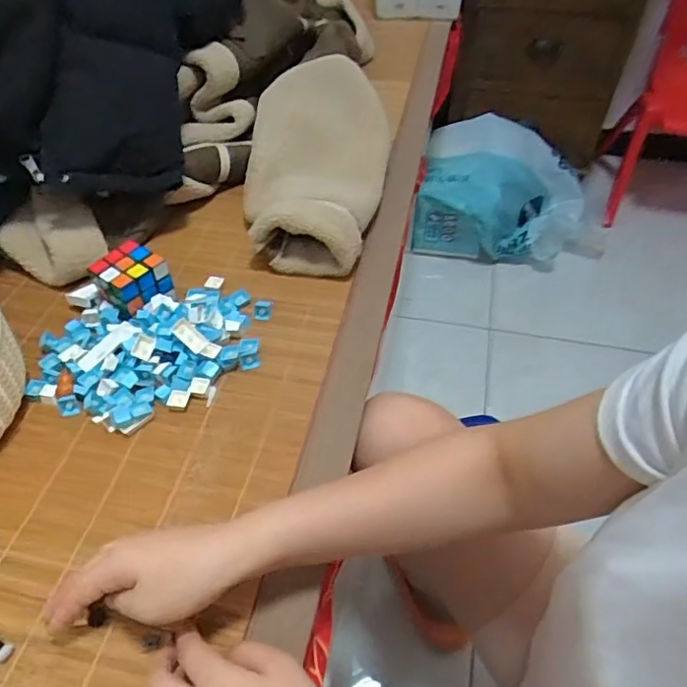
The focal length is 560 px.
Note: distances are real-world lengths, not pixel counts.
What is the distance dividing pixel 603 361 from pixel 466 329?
309 millimetres

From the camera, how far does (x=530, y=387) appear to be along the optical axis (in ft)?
4.08

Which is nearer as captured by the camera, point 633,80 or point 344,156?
point 344,156

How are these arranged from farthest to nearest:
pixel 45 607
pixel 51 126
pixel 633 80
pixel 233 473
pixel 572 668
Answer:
pixel 633 80 > pixel 51 126 > pixel 233 473 > pixel 45 607 > pixel 572 668

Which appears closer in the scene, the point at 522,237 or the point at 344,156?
the point at 344,156

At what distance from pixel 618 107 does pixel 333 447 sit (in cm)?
139.7

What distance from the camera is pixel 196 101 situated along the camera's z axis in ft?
2.66

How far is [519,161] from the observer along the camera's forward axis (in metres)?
1.43

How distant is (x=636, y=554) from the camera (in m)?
0.28

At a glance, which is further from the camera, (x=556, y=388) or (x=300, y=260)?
(x=556, y=388)

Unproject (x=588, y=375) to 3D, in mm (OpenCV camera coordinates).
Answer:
(541, 71, 1236)

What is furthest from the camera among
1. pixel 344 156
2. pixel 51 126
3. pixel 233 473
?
pixel 344 156

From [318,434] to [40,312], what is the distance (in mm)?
384

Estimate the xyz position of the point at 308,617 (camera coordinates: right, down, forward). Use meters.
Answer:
(-0.027, 0.210, 0.427)

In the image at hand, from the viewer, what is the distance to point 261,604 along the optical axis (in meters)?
0.42

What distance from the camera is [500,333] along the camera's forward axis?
4.095 feet

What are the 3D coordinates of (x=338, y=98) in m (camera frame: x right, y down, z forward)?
(-0.008, -0.372, 0.850)

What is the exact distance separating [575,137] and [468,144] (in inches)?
13.18

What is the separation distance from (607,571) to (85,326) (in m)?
0.54

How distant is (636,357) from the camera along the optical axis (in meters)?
1.24

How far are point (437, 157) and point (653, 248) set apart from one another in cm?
61.3

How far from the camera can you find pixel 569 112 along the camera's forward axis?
1.49 meters

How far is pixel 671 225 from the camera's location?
1.54 m
